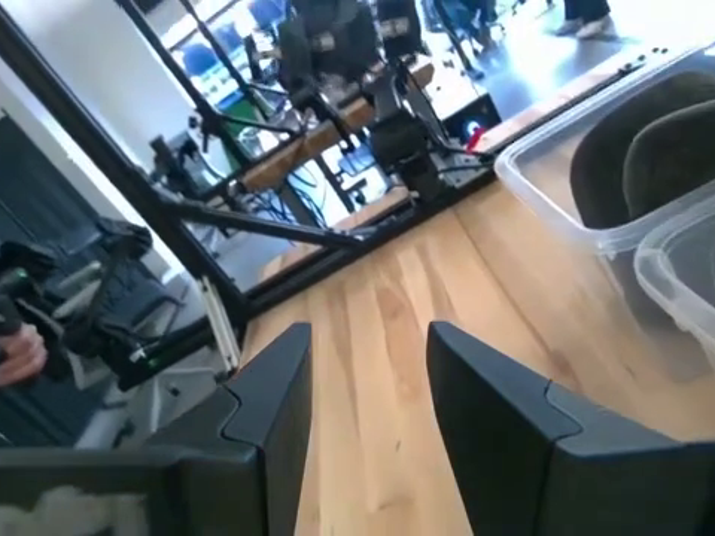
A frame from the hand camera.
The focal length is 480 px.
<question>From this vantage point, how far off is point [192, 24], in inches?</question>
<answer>115.7</answer>
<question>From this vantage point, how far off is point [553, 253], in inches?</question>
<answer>20.5</answer>
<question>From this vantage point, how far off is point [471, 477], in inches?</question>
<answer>3.3</answer>
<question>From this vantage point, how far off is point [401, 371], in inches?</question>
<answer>19.9</answer>
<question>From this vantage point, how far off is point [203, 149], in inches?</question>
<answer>82.7</answer>
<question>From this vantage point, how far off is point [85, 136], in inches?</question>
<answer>25.0</answer>
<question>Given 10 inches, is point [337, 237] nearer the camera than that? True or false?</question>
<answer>False.</answer>
